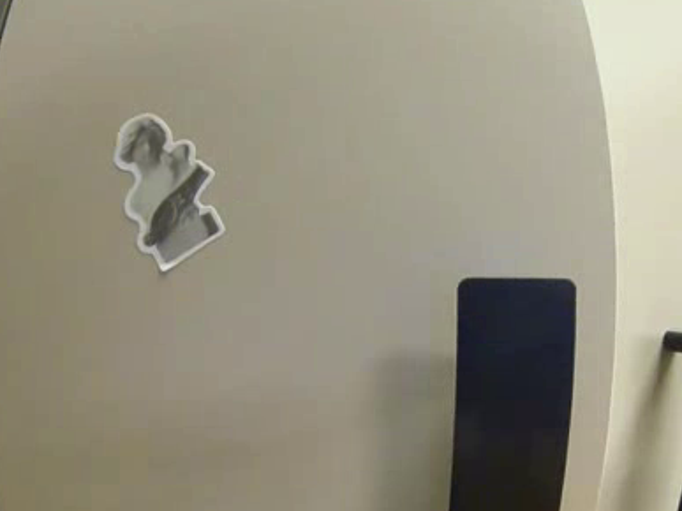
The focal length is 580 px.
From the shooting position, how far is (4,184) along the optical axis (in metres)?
0.211

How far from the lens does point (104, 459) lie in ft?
0.660

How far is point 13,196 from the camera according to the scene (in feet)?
0.693

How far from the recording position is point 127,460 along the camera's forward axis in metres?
0.201

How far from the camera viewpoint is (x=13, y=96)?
0.216 meters

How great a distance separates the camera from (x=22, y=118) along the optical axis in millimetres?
215

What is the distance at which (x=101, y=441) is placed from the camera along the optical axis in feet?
0.662

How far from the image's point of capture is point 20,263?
8.21 inches
